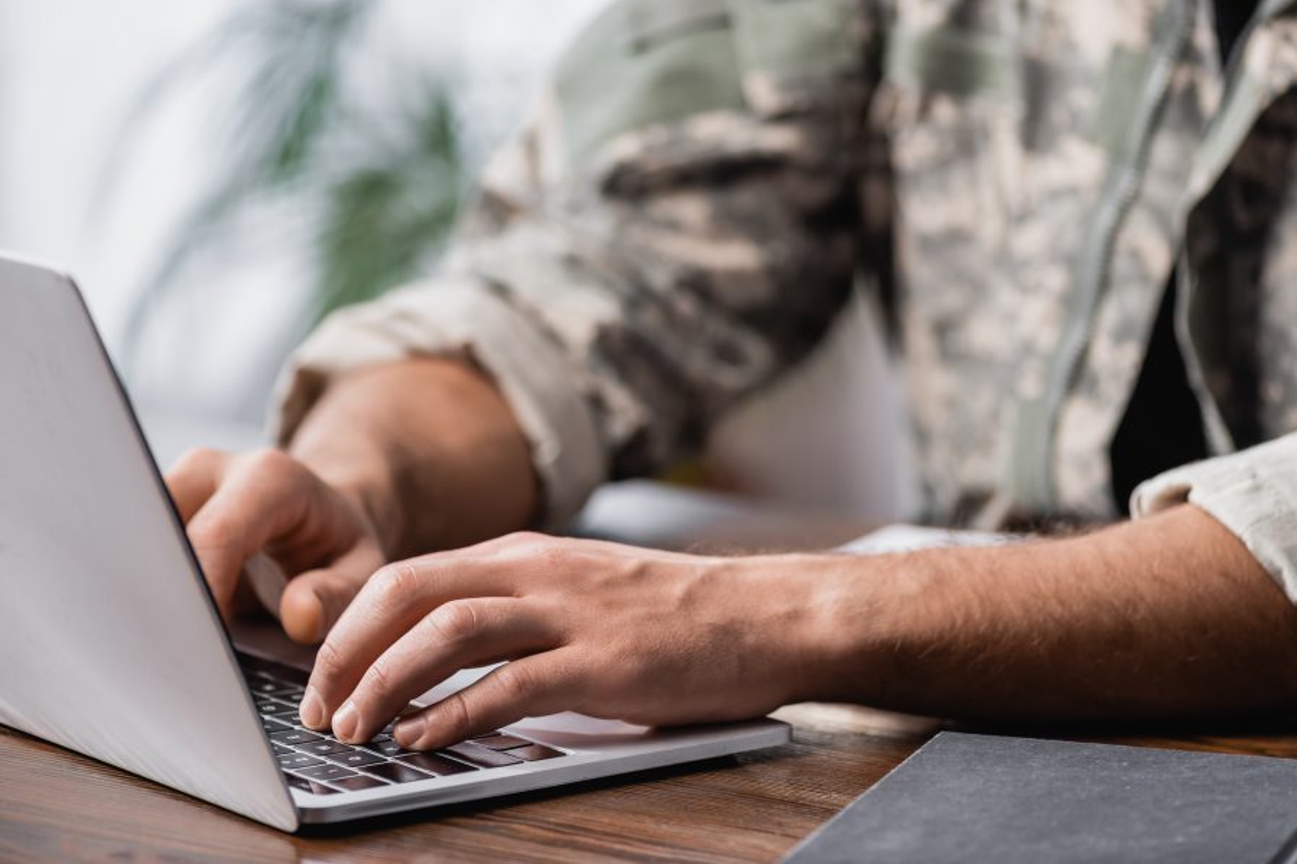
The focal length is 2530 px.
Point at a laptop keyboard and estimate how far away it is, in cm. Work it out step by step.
Location: (367, 757)
Edges: (257, 714), (562, 754)
Size in the image = √((562 - 257)² + (754 - 714)²) = 308 px
Actual size ≈ 9.5 cm
Distance = focal length · actual size / size in the image = 2530 · 9.5 / 308 = 78.0 cm
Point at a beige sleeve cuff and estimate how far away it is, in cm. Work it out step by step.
Location: (474, 341)
Edges: (325, 322), (598, 432)
Size in the image = √((598 - 325)² + (432 - 322)²) = 294 px
Actual size ≈ 13.1 cm
Distance = focal length · actual size / size in the image = 2530 · 13.1 / 294 = 112.7 cm
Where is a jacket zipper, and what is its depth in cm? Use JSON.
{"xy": [1094, 276], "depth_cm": 117.6}
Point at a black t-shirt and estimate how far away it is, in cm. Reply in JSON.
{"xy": [1163, 364], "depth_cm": 117.7}
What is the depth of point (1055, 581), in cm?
85.5
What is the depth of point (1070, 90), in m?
1.205
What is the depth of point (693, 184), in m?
1.252
